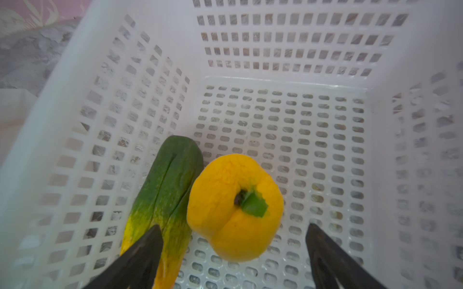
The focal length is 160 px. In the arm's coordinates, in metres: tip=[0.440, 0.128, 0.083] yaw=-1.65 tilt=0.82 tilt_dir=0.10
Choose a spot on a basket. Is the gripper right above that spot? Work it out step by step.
Basket: pixel (288, 45)
Where the gripper would land: (231, 232)
Offset right in the picture ~ 0.051 m
Offset up in the picture ~ 0.142 m
Picture right, in the arm's axes = (cos(yaw), sin(yaw)) = (cos(-1.65), sin(-1.65)) = (-0.079, -0.997)
Picture up, in the arm's axes = (-sin(yaw), cos(yaw)) = (0.997, -0.079)
Move = offset right * picture right + offset up * picture up = 0.051 * (-0.079, -0.997) + 0.142 * (0.997, -0.079) = (0.138, -0.062) m
Target = tip + move = (0.440, 0.128) + (0.138, -0.062) = (0.578, 0.066) m
Length of the move = sqrt(0.138**2 + (-0.062)**2) = 0.151 m
Lined up (within 0.02 m)? 0.151 >= 0.02, so no
